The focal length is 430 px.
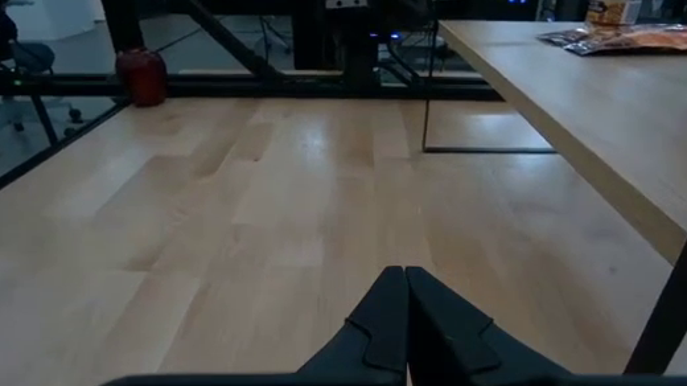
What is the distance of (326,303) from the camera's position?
0.296 metres

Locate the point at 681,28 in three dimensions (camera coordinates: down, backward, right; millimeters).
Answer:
(-130, -331, 267)

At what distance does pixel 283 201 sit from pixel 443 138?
244mm

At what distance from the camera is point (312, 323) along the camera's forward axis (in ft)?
0.918

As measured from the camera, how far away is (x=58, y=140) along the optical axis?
0.576 metres

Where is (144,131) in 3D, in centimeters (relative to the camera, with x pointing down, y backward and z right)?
(-8.0, -58.1, -26.1)

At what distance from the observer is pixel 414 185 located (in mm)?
441

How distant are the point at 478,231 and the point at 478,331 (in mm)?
314

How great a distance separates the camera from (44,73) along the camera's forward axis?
773mm

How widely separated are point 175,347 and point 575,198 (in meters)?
0.378

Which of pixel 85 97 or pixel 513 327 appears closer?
pixel 513 327

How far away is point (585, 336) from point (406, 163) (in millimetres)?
271

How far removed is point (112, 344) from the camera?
26.6cm

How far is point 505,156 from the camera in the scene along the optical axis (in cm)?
50.3

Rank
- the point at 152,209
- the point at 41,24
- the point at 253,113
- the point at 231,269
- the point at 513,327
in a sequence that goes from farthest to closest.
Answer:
the point at 41,24
the point at 253,113
the point at 152,209
the point at 231,269
the point at 513,327

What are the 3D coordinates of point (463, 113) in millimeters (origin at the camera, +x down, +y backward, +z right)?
(-119, -641, 179)

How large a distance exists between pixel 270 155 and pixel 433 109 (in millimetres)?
278

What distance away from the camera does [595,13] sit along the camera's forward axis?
1.275 ft

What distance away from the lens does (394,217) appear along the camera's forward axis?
390 millimetres

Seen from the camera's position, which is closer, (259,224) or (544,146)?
(259,224)

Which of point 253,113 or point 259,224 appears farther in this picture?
point 253,113

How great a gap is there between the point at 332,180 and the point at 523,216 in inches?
7.56

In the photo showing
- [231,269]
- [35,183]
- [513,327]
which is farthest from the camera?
[35,183]
